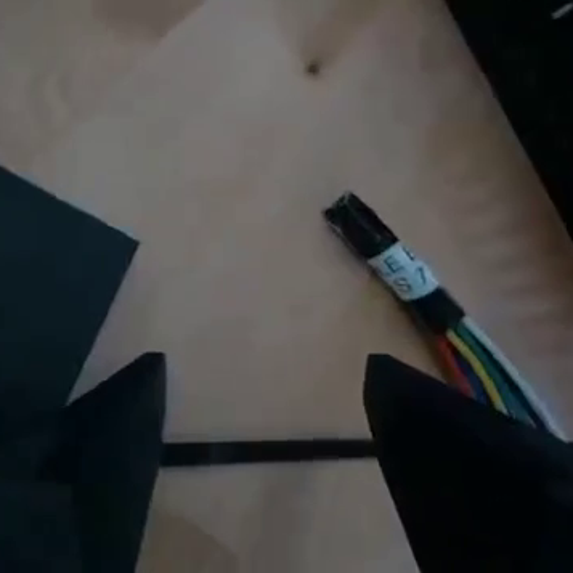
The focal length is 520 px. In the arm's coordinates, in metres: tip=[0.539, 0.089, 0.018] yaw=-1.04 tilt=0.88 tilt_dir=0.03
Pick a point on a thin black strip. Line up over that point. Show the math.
Thin black strip: at (257, 453)
Where the gripper would land: (246, 382)
Gap right in the picture ≈ 0.003 m
Gap up in the picture ≈ -0.015 m
Picture right, in the arm's axes = (cos(yaw), sin(yaw)) = (cos(-1.04), sin(-1.04)) = (0.506, -0.862)
Picture up, in the arm's axes = (-sin(yaw), cos(yaw)) = (0.862, 0.506)
Move = gap right * picture right + gap up * picture up = 0.003 * (0.506, -0.862) + (-0.015) * (0.862, 0.506) = (-0.011, -0.010) m
Target = tip + move = (0.539, 0.089) + (-0.011, -0.010) = (0.528, 0.079) m
Length of the move = sqrt((-0.011)^2 + (-0.010)^2) = 0.015 m
Lined up already (within 0.02 m)? 0.015 < 0.02, so yes
